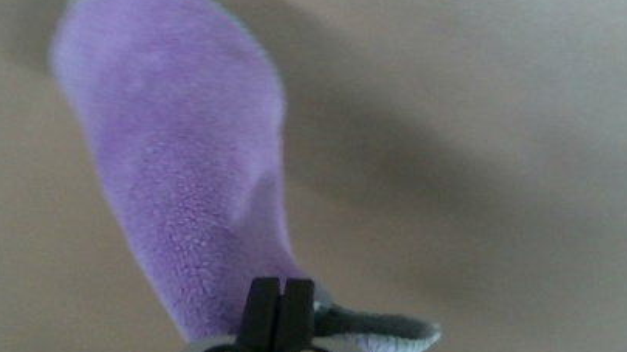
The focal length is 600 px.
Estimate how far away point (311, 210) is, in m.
0.482
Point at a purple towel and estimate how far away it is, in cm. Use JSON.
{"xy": [175, 93], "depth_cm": 18.9}
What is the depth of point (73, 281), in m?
0.484
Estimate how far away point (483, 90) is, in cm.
45.5
